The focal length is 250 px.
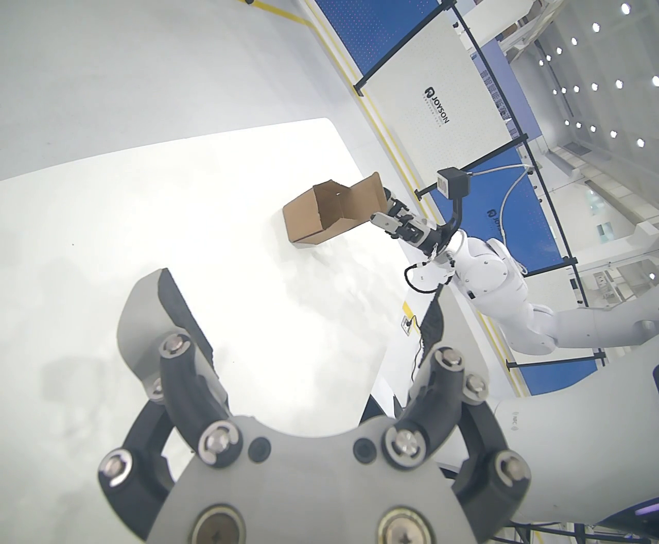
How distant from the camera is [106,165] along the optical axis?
289mm

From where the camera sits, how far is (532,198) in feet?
8.056

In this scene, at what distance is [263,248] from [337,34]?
3.471 m

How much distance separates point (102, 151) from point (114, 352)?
38.22 inches

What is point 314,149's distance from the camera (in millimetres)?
644

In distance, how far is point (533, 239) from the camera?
8.637 feet

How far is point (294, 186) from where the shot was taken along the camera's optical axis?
54.4 cm

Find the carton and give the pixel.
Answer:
(303,219)

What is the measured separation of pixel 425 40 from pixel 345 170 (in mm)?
2703

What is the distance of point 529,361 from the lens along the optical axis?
133.23 inches

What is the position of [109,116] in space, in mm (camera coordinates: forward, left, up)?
(884, 792, 618)

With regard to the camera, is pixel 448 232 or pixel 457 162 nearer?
pixel 448 232

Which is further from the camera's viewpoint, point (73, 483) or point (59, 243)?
point (59, 243)

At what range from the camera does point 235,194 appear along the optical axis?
42.2 centimetres

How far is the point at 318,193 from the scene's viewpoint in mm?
449

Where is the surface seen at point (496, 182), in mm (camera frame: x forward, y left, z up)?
(2568, -1961, 1014)

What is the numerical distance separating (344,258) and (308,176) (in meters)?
0.216

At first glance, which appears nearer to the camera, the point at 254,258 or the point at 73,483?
the point at 73,483
